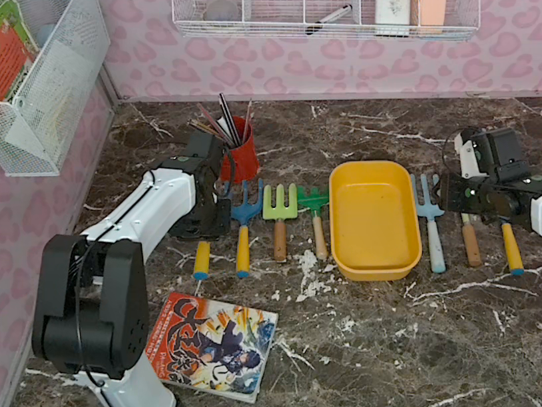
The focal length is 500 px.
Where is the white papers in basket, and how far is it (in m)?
(42, 124), 0.837 m
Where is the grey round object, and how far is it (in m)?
(221, 8), 0.990 m
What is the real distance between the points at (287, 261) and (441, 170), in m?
0.393
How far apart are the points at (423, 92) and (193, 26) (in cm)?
58.4
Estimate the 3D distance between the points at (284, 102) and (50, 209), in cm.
56.2
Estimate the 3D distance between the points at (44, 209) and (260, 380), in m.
0.558
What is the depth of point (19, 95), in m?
0.704
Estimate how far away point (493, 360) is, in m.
0.838
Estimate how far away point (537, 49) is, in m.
1.169
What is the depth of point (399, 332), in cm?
87.3
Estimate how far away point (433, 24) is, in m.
0.905
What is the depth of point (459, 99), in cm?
123.8
